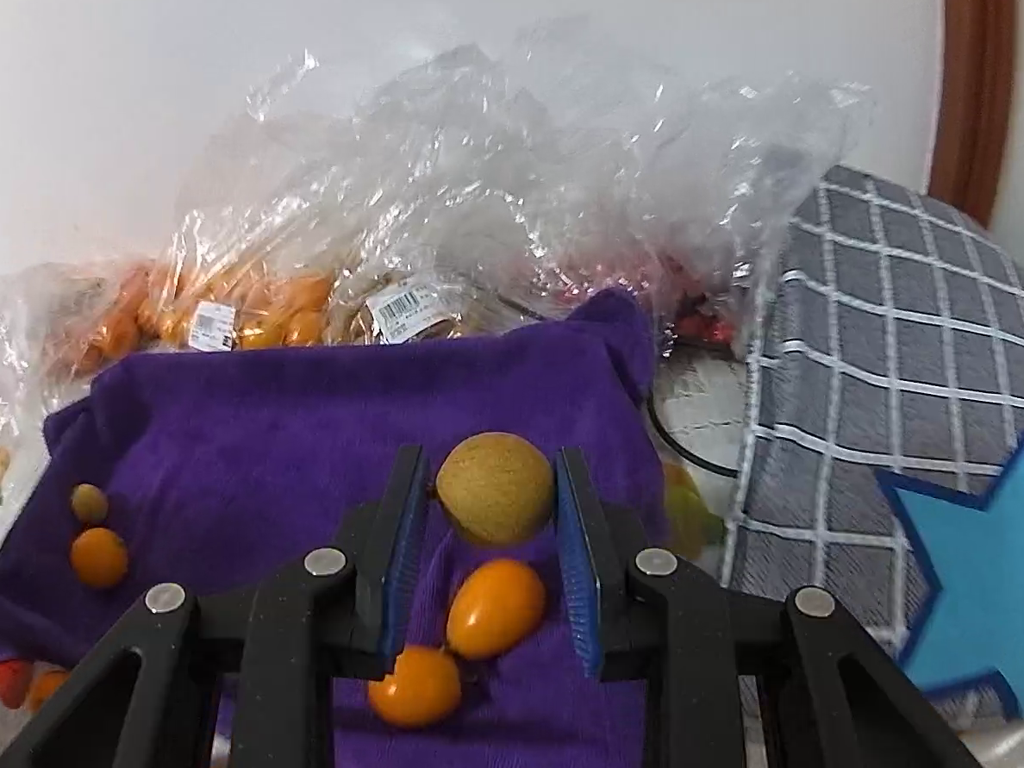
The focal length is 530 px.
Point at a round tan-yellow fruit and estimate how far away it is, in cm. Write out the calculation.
Position in the image: (496, 490)
Opposite edges: (465, 438), (531, 537)
Size in pixels = √((531 − 465)² + (537 − 438)²) = 119 px
Real size ≈ 2.6 cm
Depth = focal length × real size ÷ size in pixels = 530 × 2.6 ÷ 119 = 11.6 cm
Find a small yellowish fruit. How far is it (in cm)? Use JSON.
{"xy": [87, 501], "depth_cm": 23.2}
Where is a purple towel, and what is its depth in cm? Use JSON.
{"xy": [273, 421], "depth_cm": 30.0}
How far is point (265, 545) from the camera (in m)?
0.229
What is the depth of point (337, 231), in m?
0.368
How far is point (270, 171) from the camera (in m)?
0.366
